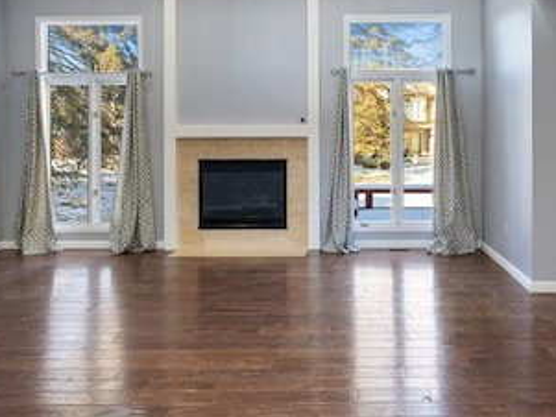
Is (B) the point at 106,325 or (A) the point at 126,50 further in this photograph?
(A) the point at 126,50

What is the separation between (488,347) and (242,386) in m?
1.46

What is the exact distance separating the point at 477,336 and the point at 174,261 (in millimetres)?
3838

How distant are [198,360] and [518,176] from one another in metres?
3.23

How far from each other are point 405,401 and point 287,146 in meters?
4.44

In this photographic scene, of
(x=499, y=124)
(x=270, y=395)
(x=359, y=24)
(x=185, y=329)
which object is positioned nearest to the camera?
(x=270, y=395)

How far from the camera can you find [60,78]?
7500 millimetres

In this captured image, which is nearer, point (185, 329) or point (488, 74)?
point (185, 329)

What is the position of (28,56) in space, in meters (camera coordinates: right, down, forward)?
(-2.94, -1.84, 7.52)

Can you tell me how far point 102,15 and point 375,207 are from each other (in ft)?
13.0

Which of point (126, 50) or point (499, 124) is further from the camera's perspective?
point (126, 50)

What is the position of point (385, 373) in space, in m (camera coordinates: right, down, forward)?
(0.57, 0.86, 3.22)

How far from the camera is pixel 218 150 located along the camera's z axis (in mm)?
7074

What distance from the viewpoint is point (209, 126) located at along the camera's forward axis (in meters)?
7.07

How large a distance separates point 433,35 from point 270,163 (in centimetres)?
243

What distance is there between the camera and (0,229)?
771 centimetres

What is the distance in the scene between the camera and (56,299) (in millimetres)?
5181

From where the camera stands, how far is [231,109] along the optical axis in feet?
23.6

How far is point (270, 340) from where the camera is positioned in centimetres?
389

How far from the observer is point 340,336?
3.88 m

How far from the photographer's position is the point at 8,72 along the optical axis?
7.57 metres

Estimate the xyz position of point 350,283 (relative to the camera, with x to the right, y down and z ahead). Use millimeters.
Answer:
(652, 652, 5374)

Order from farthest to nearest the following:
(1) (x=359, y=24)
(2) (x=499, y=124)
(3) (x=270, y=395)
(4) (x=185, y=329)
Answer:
(1) (x=359, y=24) → (2) (x=499, y=124) → (4) (x=185, y=329) → (3) (x=270, y=395)
